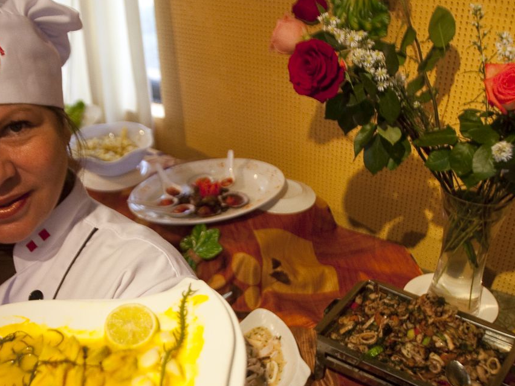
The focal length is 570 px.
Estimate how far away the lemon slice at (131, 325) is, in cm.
81.3
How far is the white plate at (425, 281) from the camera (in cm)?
148.7
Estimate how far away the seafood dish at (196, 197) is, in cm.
188.2
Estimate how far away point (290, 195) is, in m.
1.828
